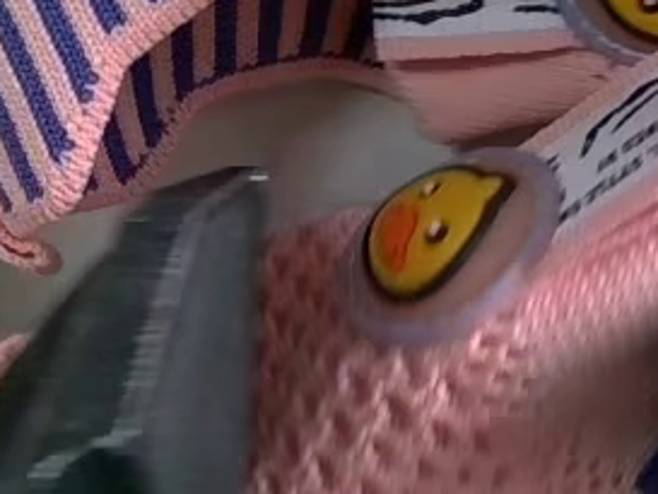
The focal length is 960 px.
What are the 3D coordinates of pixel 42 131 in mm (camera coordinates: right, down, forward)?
(-29, -12, 100)

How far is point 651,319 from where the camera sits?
0.282ft

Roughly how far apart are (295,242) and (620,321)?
1.51 inches

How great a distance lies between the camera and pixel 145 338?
2.84 inches

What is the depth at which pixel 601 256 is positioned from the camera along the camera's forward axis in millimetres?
85

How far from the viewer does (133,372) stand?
0.07 meters

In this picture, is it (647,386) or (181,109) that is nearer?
(647,386)

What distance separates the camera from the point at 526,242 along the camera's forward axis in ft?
0.28

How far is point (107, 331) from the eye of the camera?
7.4 centimetres

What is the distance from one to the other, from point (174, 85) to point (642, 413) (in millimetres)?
70

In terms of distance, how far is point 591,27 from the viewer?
0.10m

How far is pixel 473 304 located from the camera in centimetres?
8.4

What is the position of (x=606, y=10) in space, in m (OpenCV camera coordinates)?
(0.031, -0.026, 0.103)

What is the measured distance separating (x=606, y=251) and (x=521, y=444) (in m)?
0.02

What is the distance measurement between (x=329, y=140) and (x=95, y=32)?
4.8 cm

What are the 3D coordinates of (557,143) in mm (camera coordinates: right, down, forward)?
(24, -11, 97)

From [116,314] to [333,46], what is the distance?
0.217 feet

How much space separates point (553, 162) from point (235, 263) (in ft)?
0.11

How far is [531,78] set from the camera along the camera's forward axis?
0.352ft

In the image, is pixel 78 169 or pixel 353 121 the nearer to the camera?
pixel 78 169
